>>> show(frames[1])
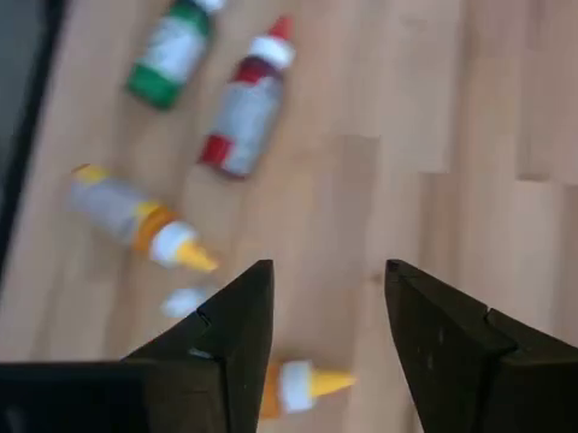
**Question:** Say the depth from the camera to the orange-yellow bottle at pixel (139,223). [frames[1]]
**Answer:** 25.6 cm

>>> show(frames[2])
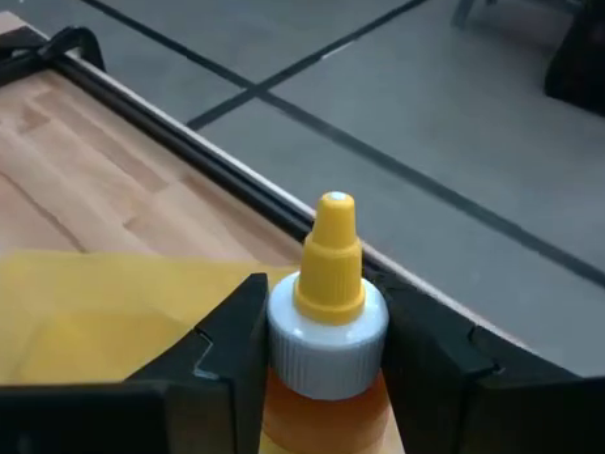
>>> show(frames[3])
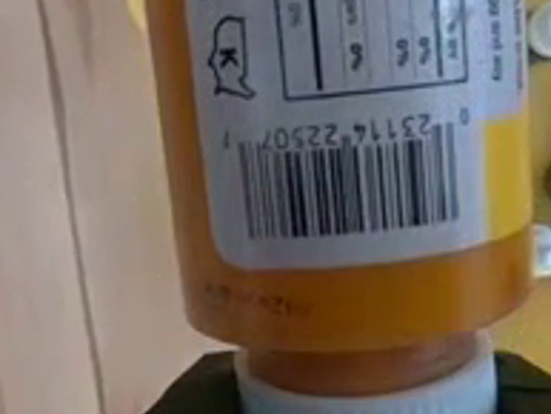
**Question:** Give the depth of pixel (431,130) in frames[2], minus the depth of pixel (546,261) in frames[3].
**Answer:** 170.7 cm

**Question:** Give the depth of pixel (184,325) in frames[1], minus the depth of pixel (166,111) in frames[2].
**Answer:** -182.8 cm

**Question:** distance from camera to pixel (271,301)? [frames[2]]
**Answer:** 9.2 cm

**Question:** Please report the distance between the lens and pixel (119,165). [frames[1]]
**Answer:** 30.4 cm

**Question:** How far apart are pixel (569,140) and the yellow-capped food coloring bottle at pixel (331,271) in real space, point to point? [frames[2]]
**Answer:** 237.8 cm

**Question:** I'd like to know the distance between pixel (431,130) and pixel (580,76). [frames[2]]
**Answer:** 87.0 cm

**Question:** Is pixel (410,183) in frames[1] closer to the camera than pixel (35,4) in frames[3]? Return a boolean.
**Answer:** true

